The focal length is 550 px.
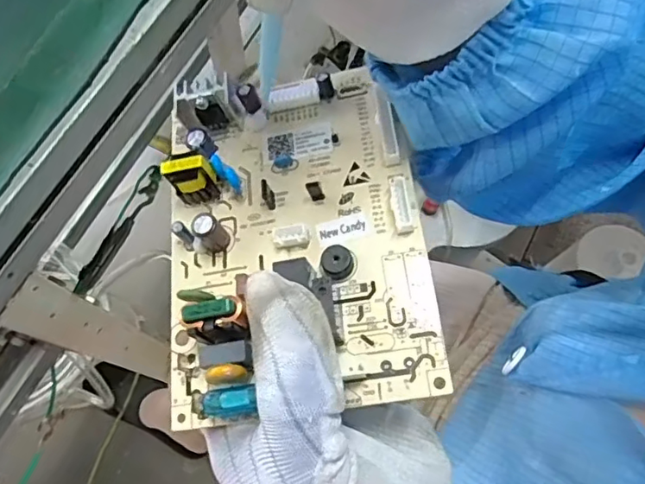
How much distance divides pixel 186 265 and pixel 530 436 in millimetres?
194

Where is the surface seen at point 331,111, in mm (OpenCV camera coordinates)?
(4, -56, 236)

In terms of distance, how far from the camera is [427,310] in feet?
0.643

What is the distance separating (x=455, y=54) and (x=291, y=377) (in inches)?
4.43

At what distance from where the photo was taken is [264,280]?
0.173 meters

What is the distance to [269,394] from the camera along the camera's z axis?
0.170 m

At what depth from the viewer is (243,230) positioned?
0.223m

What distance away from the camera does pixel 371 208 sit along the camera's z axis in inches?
8.47

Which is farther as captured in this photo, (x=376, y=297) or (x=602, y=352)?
(x=602, y=352)

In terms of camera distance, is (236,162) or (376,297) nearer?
(376,297)

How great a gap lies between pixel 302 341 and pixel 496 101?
0.326 ft

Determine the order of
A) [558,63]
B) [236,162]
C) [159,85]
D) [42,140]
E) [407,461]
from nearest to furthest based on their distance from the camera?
1. [558,63]
2. [407,461]
3. [236,162]
4. [42,140]
5. [159,85]

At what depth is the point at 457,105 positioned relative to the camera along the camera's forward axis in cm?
18.6

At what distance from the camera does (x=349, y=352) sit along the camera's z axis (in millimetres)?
196

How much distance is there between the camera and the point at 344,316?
0.201 metres

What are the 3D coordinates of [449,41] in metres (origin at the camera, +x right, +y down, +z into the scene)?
(0.039, -0.061, 0.169)

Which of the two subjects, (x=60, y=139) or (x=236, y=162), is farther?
(x=60, y=139)

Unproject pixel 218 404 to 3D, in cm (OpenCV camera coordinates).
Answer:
(-3.5, 5.6, 18.9)

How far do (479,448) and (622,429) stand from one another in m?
0.128

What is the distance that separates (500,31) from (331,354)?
0.113m

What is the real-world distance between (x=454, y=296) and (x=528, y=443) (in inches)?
8.35

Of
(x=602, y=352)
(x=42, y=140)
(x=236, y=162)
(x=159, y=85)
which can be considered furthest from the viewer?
(x=159, y=85)

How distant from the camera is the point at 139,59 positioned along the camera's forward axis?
35.9cm
